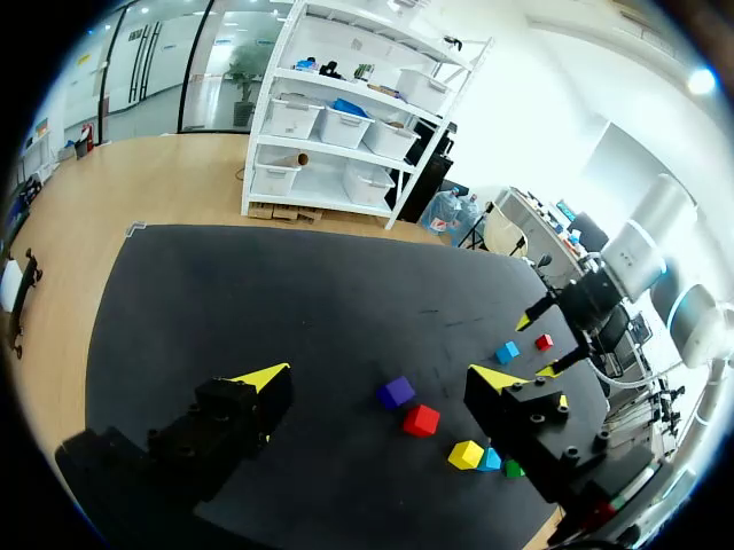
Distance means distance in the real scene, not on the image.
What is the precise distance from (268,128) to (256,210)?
21.76 inches

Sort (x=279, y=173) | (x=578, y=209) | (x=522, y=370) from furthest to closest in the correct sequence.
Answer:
(x=578, y=209), (x=279, y=173), (x=522, y=370)

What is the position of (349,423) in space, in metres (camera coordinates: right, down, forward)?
(-0.033, 0.163, 0.239)

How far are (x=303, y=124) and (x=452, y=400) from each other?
1.40m

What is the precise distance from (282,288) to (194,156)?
94.64 inches

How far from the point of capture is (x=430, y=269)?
1.642ft

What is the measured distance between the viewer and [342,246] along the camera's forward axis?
43.4cm

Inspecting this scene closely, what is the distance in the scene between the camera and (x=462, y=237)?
6.878ft

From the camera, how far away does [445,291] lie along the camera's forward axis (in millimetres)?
473

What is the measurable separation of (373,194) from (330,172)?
0.46 meters

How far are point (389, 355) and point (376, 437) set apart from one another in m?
0.12

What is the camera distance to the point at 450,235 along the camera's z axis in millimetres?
2231

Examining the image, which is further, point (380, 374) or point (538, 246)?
point (538, 246)

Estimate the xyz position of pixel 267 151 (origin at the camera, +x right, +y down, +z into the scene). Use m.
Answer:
(-0.708, -0.825, 1.278)

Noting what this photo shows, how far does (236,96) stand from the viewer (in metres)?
1.94

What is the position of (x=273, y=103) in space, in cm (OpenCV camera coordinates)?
(-55.2, -93.4, 93.6)

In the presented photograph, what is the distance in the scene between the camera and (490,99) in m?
1.68

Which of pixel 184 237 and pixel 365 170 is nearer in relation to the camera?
pixel 184 237

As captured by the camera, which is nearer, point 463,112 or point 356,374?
point 356,374

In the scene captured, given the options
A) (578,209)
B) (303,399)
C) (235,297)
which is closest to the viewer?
(303,399)

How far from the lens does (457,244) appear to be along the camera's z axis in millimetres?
2146

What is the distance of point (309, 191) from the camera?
154.9 cm

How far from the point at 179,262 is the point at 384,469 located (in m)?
0.39
